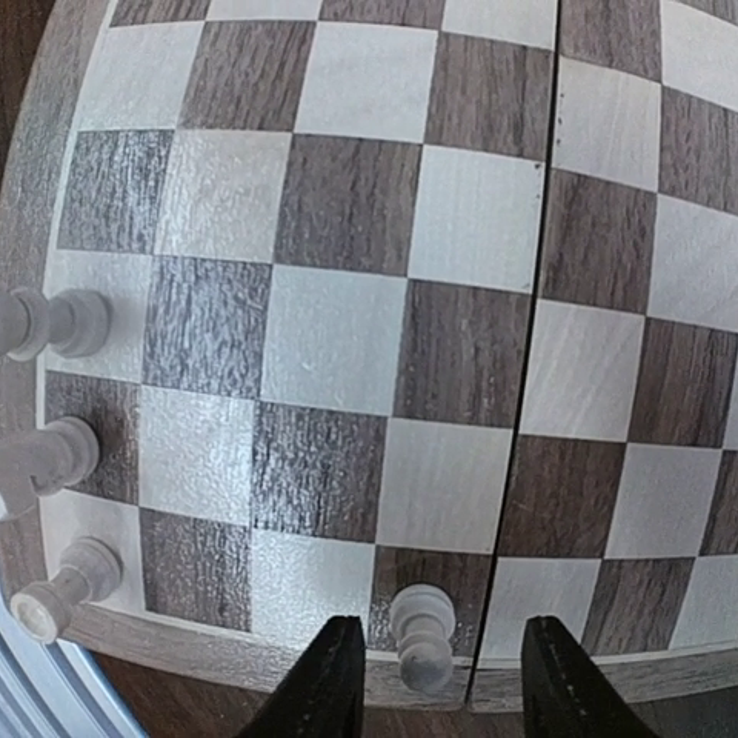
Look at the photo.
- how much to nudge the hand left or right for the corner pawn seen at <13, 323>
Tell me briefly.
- Close to 0.079 m left.
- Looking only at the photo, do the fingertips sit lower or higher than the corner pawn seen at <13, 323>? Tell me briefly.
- The fingertips are lower in the photo.
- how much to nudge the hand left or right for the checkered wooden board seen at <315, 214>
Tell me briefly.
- Close to 0.028 m left.
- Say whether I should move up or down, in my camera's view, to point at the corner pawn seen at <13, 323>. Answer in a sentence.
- I'd say up.
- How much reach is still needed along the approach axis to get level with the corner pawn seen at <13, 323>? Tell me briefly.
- 0.008 m forward.
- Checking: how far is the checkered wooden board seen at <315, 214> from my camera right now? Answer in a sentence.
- It's roughly 0.109 m from the lens.
